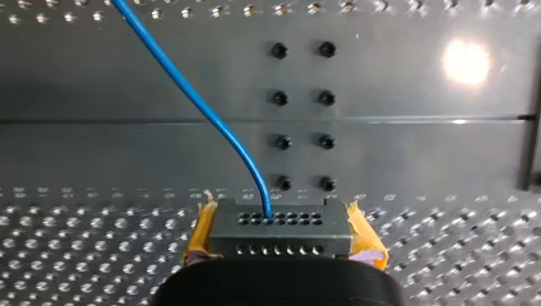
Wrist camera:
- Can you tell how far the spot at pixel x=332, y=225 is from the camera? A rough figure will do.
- 11 centimetres
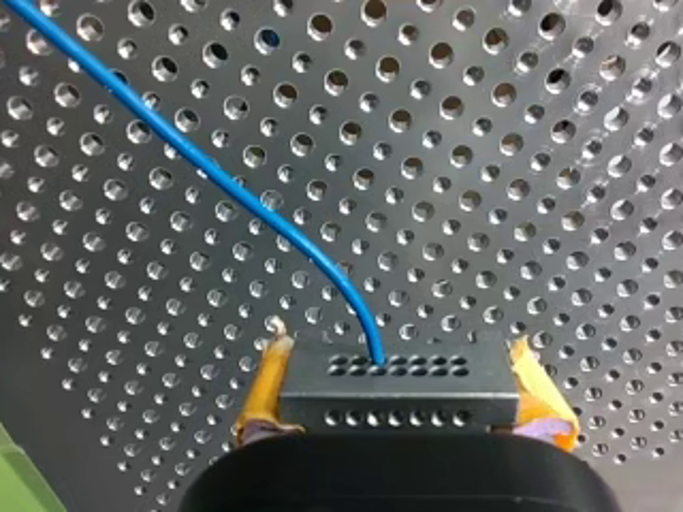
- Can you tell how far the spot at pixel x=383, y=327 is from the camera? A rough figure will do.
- 30 centimetres
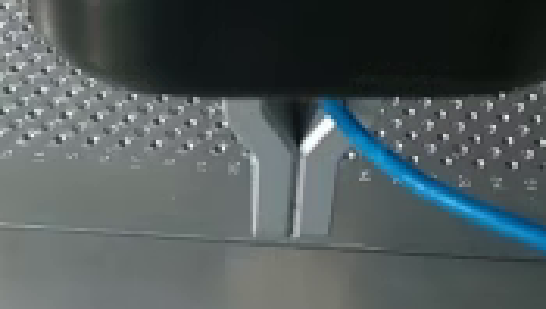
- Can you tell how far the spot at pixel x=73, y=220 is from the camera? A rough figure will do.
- 54 centimetres
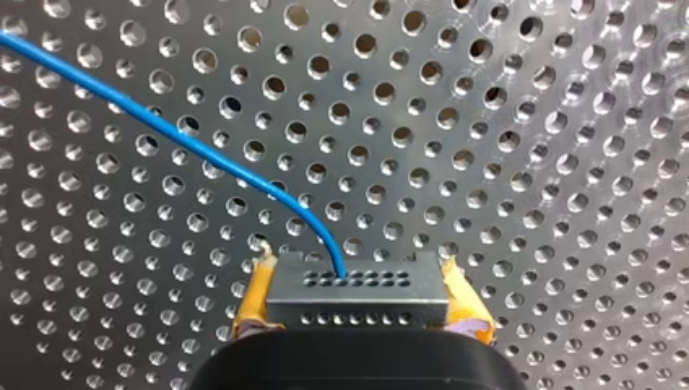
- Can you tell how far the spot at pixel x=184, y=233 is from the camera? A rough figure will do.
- 23 centimetres
